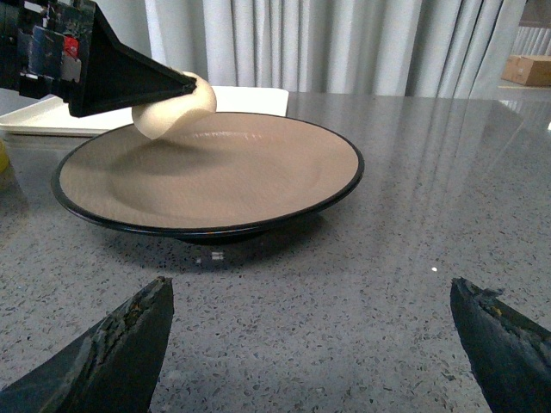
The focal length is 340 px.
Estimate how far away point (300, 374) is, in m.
0.157
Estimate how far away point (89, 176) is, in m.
0.235
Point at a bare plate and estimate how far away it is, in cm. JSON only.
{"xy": [239, 174], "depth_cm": 29.6}
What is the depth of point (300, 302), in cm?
19.6
